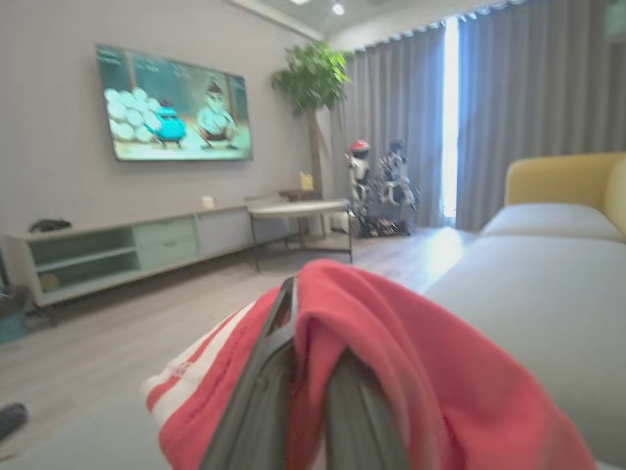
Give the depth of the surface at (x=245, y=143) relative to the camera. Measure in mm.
3010
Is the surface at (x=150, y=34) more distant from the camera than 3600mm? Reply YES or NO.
NO
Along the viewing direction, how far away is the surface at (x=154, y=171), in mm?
2381
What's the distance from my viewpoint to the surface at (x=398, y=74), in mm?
3701
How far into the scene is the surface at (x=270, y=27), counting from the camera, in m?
3.339
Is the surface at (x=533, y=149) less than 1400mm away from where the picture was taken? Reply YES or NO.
NO
